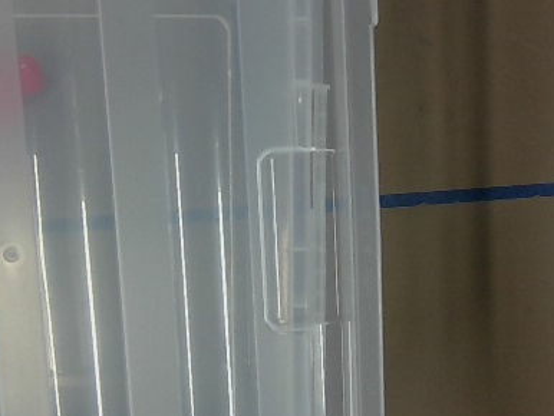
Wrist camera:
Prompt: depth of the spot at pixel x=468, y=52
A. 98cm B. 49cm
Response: B

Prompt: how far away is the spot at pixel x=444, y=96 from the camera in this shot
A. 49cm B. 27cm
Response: A

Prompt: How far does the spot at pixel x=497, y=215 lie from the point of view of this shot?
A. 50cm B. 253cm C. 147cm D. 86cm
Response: A

